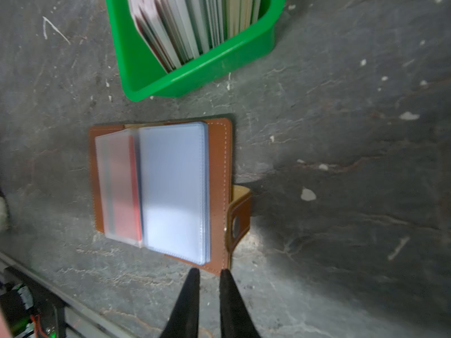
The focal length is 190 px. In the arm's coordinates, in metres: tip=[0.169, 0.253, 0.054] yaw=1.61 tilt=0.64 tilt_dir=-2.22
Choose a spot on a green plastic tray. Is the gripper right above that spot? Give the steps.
Green plastic tray: pixel (218, 58)
Spot straight below the gripper: (239, 242)
Offset right in the picture ≈ 0.004 m
Offset up in the picture ≈ 0.100 m
Picture right, in the arm's axes = (cos(yaw), sin(yaw)) = (cos(1.61), sin(1.61)) = (-0.039, 0.999)
Picture up, in the arm's axes = (-sin(yaw), cos(yaw)) = (-0.999, -0.039)
Move = offset right · picture right + offset up · picture up = 0.004 · (-0.039, 0.999) + 0.100 · (-0.999, -0.039) = (-0.100, 0.000) m
New position = tip + move = (0.169, 0.253) + (-0.100, 0.000) = (0.069, 0.253) m
Length of the move = √((-0.100)² + 0.000²) = 0.100 m
Lined up (within 0.02 m)? 0.100 ≥ 0.02, so no
